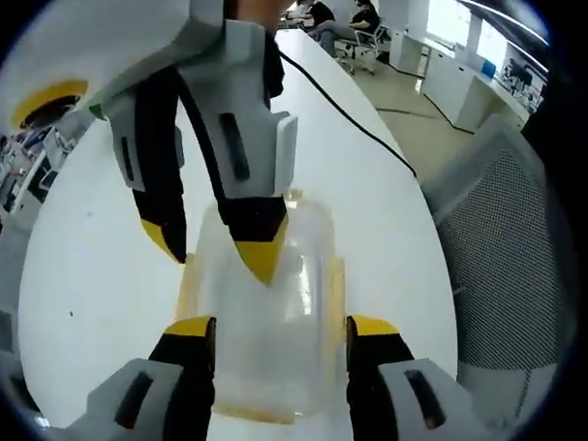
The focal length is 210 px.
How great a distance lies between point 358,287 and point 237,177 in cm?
17.1

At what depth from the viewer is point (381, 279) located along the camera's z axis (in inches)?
7.81

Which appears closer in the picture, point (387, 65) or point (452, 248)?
point (452, 248)

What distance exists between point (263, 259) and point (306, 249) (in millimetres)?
116

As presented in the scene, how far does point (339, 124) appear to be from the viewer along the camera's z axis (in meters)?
0.33

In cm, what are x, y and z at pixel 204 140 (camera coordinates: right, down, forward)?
(-3.4, -3.1, 6.9)

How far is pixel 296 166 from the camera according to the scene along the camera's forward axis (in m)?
0.28

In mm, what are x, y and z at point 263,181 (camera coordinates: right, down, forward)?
(-12, -15, 78)

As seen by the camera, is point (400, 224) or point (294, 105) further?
point (294, 105)

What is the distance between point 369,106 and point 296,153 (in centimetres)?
22.6

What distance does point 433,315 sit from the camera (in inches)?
6.74

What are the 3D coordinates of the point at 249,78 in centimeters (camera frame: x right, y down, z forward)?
(-1.4, -4.4, 5.1)

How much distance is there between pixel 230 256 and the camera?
0.718 ft

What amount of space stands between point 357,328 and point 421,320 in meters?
0.14

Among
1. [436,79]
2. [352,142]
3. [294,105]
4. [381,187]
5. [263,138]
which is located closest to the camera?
[263,138]

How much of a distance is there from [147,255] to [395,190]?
0.35m

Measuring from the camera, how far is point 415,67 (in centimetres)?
210.9

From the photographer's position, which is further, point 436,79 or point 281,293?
point 436,79

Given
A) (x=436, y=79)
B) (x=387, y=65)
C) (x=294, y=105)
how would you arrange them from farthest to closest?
(x=387, y=65) > (x=436, y=79) > (x=294, y=105)

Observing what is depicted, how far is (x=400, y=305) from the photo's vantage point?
182 mm

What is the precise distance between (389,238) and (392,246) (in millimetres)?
10

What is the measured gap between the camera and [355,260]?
0.21 metres

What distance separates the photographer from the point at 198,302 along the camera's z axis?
0.19 metres
